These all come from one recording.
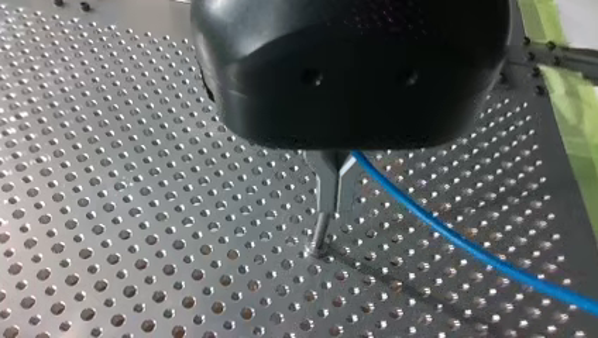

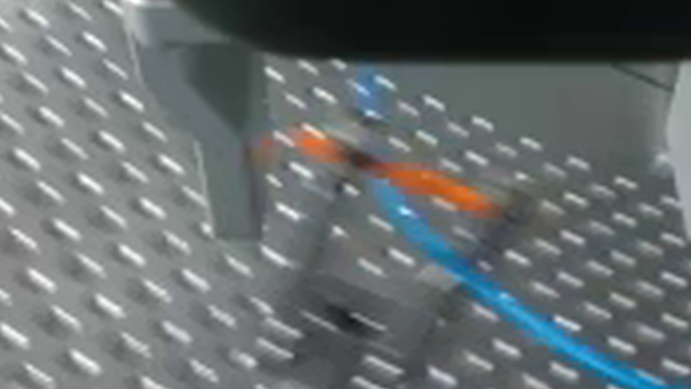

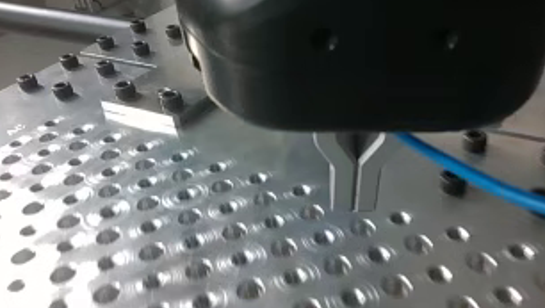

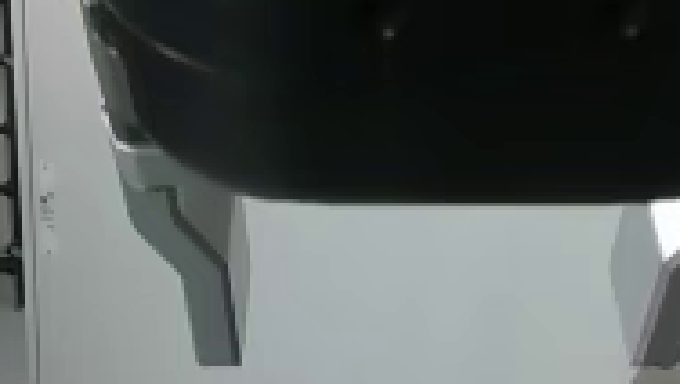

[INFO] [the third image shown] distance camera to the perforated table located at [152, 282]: 17.5 cm
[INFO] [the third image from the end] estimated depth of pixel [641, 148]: 47.6 cm
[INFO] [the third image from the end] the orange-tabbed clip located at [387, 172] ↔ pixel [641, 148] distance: 11.7 cm
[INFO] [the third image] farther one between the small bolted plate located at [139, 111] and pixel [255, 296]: The small bolted plate located at [139, 111]
